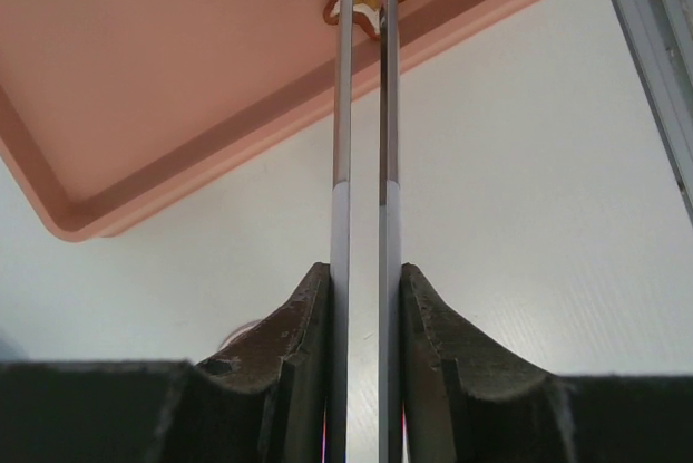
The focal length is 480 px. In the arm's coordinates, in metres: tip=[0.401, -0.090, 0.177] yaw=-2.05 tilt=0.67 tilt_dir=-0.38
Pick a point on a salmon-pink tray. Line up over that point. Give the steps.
Salmon-pink tray: at (140, 66)
Going straight down, the gripper lands at: (389, 188)
Gap right in the image ≈ -0.152 m
Gap up in the image ≈ 0.076 m
Image right, in the arm's axes = (cos(yaw), sin(yaw)) = (cos(-2.05), sin(-2.05)) = (-0.461, -0.887)
Image up, in the arm's axes = (-sin(yaw), cos(yaw)) = (0.887, -0.461)
Move = gap right · image right + gap up · image up = -0.152 · (-0.461, -0.887) + 0.076 · (0.887, -0.461) = (0.137, 0.100) m
Target = tip + move = (0.401, -0.090) + (0.137, 0.100) = (0.538, 0.010) m
Distance to move = √(0.137² + 0.100²) = 0.170 m
Lined up before the move (within 0.02 m)? 0.170 ≥ 0.02, so no
